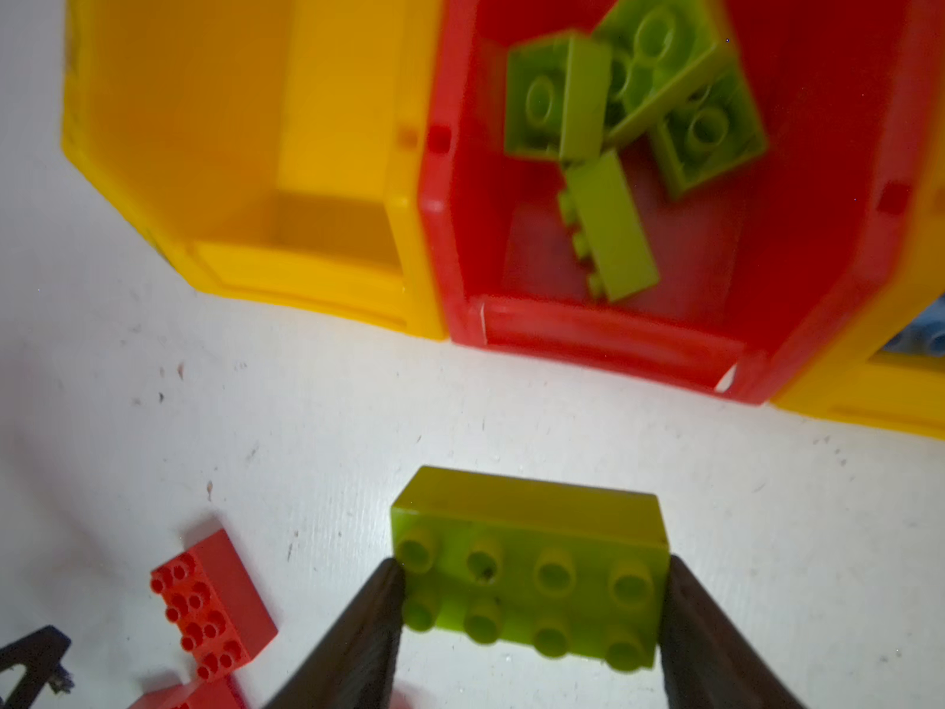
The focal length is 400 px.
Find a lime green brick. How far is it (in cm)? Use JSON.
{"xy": [529, 527], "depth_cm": 7.7}
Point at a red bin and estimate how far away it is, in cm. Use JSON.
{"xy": [609, 343], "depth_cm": 14.4}
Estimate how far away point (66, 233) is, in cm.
22.5
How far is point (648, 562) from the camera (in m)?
0.075
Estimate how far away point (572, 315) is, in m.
0.139
